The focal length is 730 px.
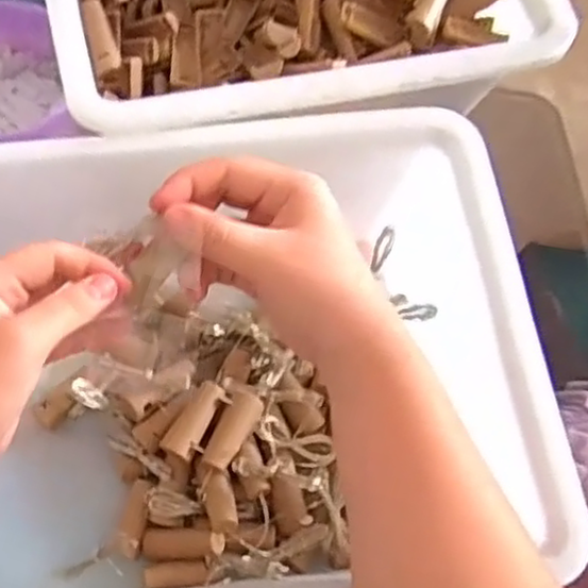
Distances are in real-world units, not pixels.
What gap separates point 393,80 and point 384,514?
0.909 feet

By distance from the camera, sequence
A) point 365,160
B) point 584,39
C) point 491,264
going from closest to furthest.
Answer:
point 491,264 → point 365,160 → point 584,39

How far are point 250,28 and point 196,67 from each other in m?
0.049

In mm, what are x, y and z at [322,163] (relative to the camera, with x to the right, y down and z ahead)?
(15, -85, 525)

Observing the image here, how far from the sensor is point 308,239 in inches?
14.30

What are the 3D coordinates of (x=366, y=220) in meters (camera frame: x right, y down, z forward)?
(0.047, -0.048, 0.546)

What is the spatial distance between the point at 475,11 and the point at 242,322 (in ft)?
0.883

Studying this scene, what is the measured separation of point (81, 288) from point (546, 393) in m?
0.256

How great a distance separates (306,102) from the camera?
1.571 feet

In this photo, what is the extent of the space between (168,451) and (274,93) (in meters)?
0.225

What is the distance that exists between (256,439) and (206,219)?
0.167 metres

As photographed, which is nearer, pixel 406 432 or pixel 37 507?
pixel 406 432

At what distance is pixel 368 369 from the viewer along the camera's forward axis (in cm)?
35.4

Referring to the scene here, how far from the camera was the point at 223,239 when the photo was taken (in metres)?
0.352

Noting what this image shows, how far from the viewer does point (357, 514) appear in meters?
0.353

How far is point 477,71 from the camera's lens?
0.508 m

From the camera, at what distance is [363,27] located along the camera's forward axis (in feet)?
1.747

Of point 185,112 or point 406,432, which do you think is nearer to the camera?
point 406,432

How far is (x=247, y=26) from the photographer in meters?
0.555

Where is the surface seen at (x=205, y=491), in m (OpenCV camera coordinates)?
(-0.053, 0.119, 0.428)

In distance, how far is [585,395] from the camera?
0.691 meters

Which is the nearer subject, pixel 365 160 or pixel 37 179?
pixel 37 179

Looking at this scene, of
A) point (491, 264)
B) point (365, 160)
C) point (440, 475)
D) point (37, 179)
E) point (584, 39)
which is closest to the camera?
point (440, 475)
